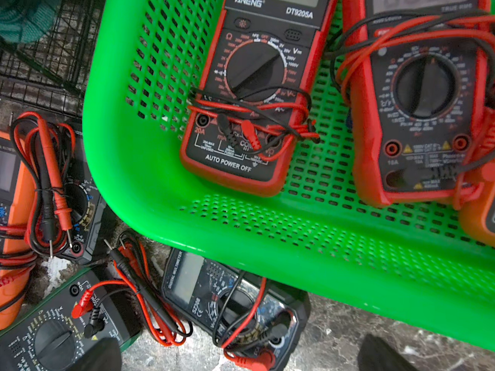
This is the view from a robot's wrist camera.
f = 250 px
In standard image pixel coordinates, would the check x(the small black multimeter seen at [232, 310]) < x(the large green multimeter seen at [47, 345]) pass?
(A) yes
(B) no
B

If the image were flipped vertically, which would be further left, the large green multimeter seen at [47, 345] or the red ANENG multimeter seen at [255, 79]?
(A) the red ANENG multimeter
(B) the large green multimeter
B

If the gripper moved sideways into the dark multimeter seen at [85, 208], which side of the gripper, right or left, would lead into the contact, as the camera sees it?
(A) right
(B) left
B

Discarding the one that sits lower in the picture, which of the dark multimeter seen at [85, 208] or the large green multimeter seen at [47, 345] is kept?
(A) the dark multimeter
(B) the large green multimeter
A

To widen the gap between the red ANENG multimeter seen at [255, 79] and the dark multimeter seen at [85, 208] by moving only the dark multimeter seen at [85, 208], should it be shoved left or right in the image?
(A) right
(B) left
B

